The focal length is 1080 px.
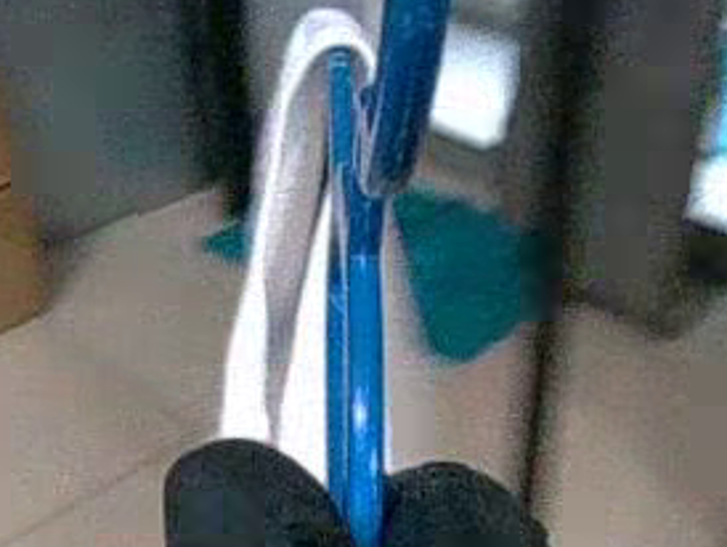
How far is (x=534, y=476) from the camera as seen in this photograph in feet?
2.267

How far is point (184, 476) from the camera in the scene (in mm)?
89

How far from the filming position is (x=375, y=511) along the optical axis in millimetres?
89

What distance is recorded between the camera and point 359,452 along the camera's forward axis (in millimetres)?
94
